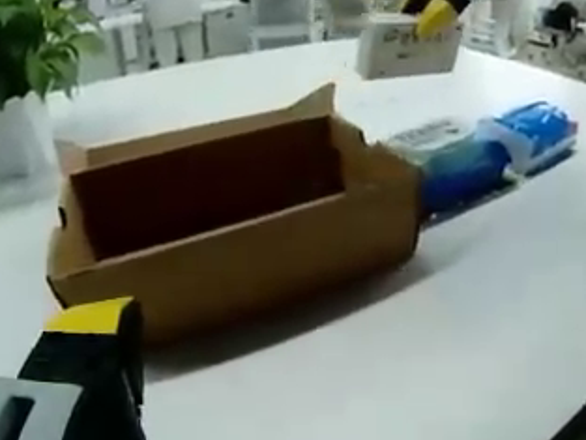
Say the depth of the white oval tabletop at pixel <366, 358>. Answer in a sentence.
=> Looking through the camera, the white oval tabletop at pixel <366, 358> is about 269 mm away.
What's the 3D distance the white printed carton at pixel <405, 44> to the white oval tabletop at pixel <366, 358>? Answer in a sentence.
=> The white oval tabletop at pixel <366, 358> lies at a distance from the white printed carton at pixel <405, 44> of about 298 mm.
closer one? the white printed carton at pixel <405, 44> / pixel <431, 332>
Answer in a sentence.
=> In the comparison between the white printed carton at pixel <405, 44> and pixel <431, 332>, the closer to the camera is pixel <431, 332>.
If you measured from the camera, how much farther would pixel <504, 34> be than pixel <283, 88>? Answer in a sentence.
=> Behind pixel <283, 88>, at a greater camera distance, sits pixel <504, 34>, by 1243 mm.
